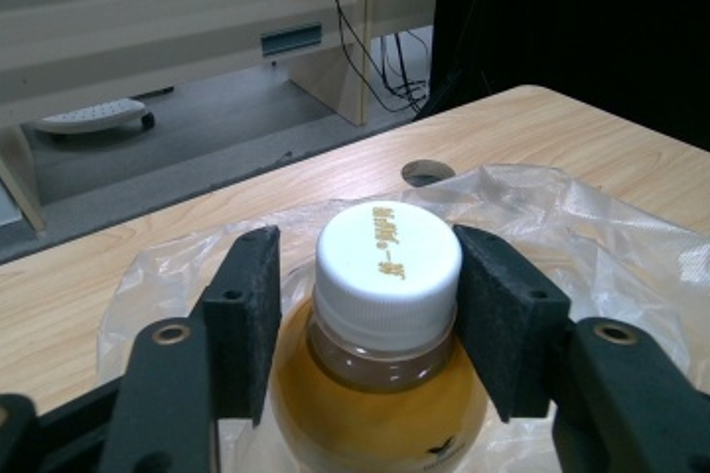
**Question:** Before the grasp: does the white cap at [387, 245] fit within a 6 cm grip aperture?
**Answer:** Yes

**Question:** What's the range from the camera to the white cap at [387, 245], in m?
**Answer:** The white cap at [387, 245] sits about 0.08 m away.

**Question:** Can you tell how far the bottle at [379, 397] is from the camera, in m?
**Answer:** The camera is 0.08 m from the bottle at [379, 397].

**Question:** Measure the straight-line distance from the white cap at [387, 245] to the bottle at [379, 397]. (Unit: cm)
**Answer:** 3 cm

